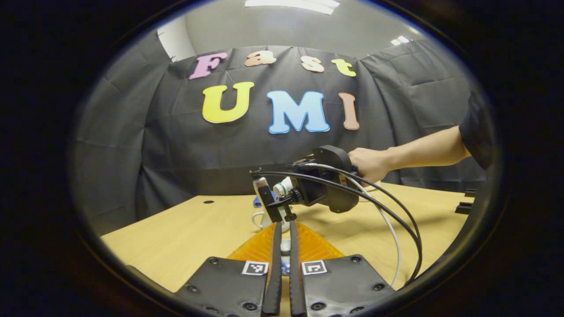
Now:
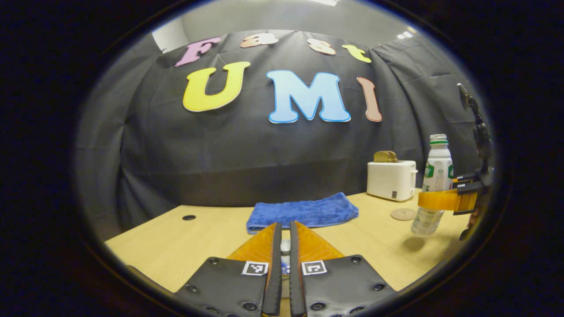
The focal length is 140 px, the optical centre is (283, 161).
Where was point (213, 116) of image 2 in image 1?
[227, 126]
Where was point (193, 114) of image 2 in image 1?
[211, 124]
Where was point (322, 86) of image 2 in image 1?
[309, 103]
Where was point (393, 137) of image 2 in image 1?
[369, 141]
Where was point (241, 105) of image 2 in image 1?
[248, 118]
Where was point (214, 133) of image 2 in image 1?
[229, 140]
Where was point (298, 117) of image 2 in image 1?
[289, 129]
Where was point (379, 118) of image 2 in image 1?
[356, 126]
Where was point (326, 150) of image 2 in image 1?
[310, 152]
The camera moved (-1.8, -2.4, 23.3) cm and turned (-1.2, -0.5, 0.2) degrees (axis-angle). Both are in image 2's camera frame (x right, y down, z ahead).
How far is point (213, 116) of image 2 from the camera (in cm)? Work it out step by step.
In image 1: (227, 126)
Lens distortion: too large to triangulate
Depth by eye ≈ 53.3 cm
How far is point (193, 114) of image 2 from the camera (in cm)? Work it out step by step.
In image 1: (211, 124)
Lens distortion: too large to triangulate
Depth by eye ≈ 52.3 cm
